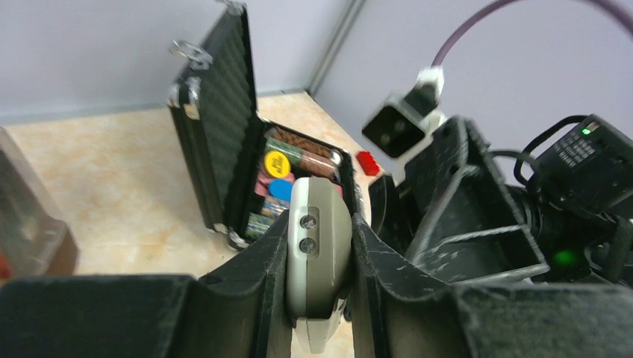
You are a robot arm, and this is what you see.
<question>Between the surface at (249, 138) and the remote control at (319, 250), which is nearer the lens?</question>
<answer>The remote control at (319, 250)</answer>
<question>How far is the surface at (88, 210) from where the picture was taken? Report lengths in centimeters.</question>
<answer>About 40.3 cm</answer>
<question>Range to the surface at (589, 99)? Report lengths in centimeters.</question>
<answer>About 56.3 cm</answer>
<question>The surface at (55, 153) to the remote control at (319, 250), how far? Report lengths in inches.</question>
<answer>About 19.6 in</answer>
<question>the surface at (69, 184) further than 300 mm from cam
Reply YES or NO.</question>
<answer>YES</answer>
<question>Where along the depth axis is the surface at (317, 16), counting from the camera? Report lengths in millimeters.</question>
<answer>About 754 mm</answer>
